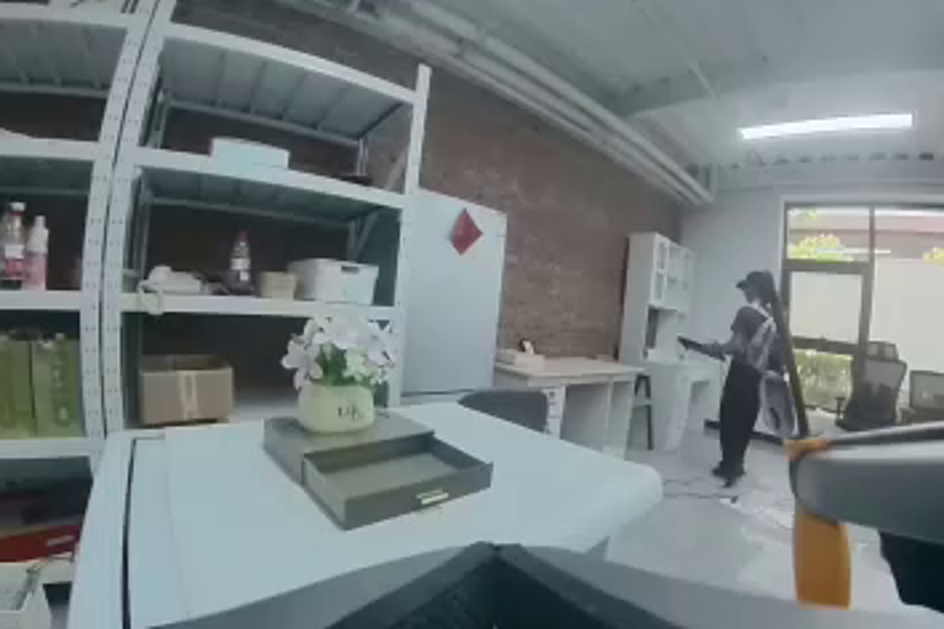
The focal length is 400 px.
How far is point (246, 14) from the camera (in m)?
1.430
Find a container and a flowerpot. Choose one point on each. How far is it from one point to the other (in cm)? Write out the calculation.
Container: pixel (324, 281), depth ≈ 130.5 cm
Flowerpot: pixel (329, 409), depth ≈ 60.0 cm
Gap in the image plane ≈ 44.4 cm
Depth gap = 130.5 - 60.0 = 70.5 cm
Straight-line distance = √(gap in the image plane² + depth gap²) = √(44.4² + 70.5²) = 83.3 cm
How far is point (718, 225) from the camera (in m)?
4.147
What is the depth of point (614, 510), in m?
0.567
